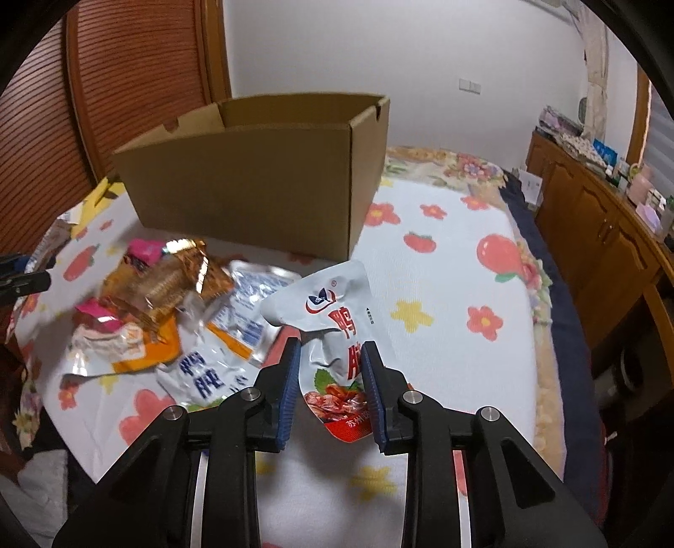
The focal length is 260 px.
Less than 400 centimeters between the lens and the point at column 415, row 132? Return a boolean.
True
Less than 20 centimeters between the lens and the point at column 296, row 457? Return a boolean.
True
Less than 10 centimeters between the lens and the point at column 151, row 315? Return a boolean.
False
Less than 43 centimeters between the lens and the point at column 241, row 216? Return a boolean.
True
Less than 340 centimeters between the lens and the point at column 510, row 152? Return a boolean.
True
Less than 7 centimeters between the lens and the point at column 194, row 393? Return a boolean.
False
